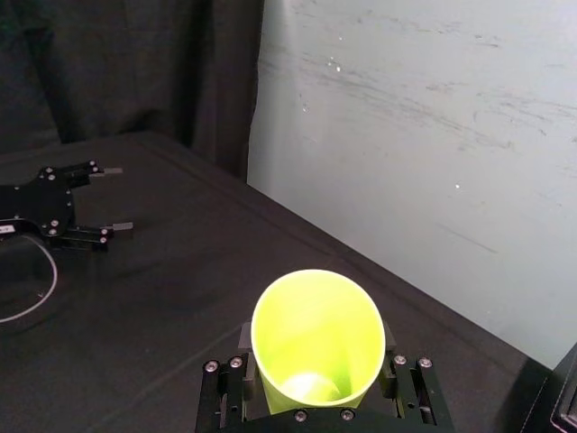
distance from camera to the spot at pixel 136,404?
(a) 169mm
(b) 310mm
Answer: b
what depth is the spot at pixel 313,179 at
(a) 1372mm
(b) 599mm
(c) 2077mm
(d) 906mm
Answer: d
Which sits closer to the camera, the spot at pixel 82,269 or the spot at pixel 125,161, in this frame?
(a) the spot at pixel 82,269
(b) the spot at pixel 125,161
Answer: a
